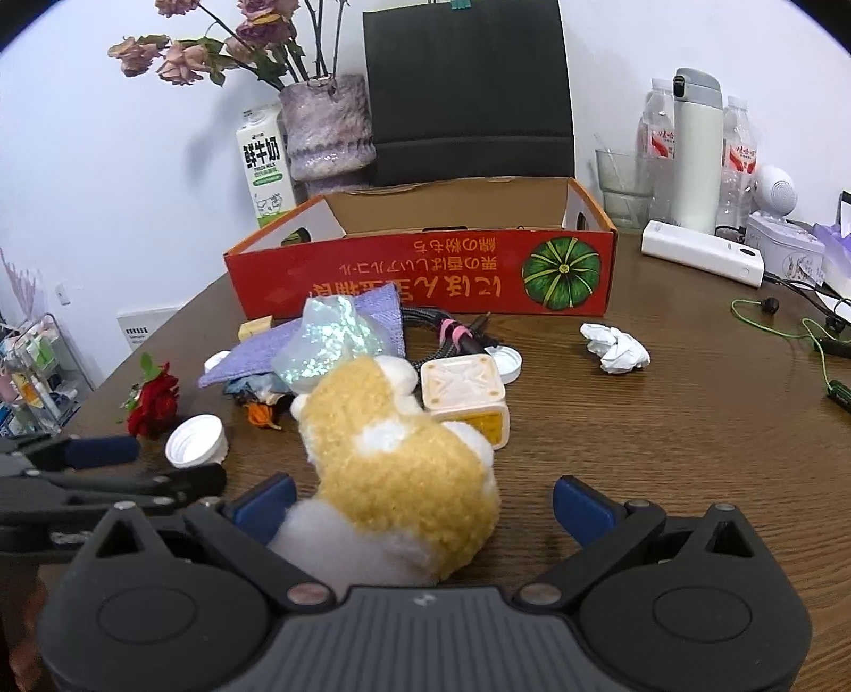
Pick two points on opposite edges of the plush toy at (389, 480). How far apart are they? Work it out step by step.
Physical size ≈ 6.8 cm
Edge pixels: (315, 468), (499, 498)
Size in the image = √((499 - 315)² + (498 - 468)²) = 186 px
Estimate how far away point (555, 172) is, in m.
0.419
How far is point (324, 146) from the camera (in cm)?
44.8
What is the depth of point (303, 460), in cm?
21.1
